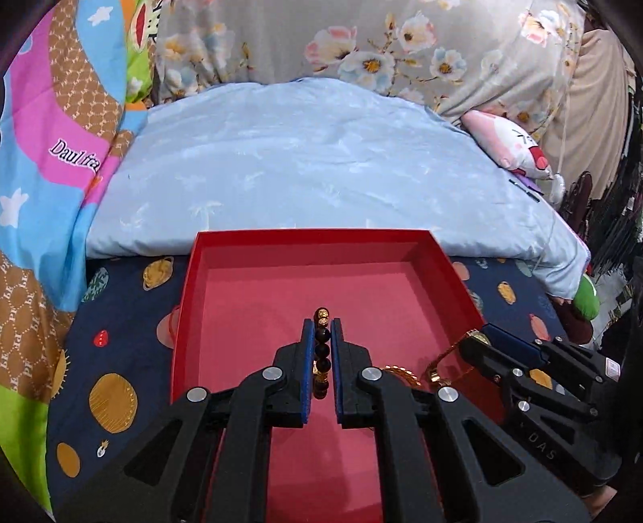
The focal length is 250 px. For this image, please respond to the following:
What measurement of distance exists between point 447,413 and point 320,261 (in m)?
0.204

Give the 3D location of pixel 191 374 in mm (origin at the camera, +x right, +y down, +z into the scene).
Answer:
(-94, 81, 146)

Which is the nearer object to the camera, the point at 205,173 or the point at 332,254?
the point at 332,254

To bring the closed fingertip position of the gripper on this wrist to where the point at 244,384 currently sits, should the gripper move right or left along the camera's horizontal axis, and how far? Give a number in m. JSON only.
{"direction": "left", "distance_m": 0.026}

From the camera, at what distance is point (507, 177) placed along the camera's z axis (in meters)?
0.613

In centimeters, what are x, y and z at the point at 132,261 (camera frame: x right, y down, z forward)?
(-21.7, 0.0, 22.2)

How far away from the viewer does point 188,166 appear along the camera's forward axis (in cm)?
29.4

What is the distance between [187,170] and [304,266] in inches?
8.44

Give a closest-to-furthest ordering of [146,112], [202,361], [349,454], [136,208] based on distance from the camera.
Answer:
[349,454], [202,361], [136,208], [146,112]

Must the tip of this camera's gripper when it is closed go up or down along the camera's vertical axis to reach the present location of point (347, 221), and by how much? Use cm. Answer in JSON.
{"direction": "up", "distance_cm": 7.9}

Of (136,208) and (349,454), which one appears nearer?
(349,454)

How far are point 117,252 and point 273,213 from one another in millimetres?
184

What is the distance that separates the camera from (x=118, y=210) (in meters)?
0.218

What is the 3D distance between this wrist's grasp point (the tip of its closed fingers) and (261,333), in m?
0.087

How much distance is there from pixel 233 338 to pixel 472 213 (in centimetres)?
38.4

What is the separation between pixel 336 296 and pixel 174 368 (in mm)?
158

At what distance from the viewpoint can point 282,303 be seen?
22.1cm

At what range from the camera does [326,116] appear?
565mm

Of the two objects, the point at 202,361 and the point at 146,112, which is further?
the point at 146,112

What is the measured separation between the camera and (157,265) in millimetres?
223

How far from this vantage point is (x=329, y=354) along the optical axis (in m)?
0.120

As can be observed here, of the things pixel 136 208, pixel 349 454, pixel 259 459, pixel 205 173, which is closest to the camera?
pixel 259 459

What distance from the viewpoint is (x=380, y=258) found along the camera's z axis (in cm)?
26.7

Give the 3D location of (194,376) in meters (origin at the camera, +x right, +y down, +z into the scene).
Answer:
(-0.095, 0.085, 0.151)

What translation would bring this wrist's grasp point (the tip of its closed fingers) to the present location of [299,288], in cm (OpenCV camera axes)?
(-2.1, -0.9, 10.4)

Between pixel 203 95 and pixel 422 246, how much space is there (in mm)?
771

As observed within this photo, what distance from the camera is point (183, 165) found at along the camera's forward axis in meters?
0.294
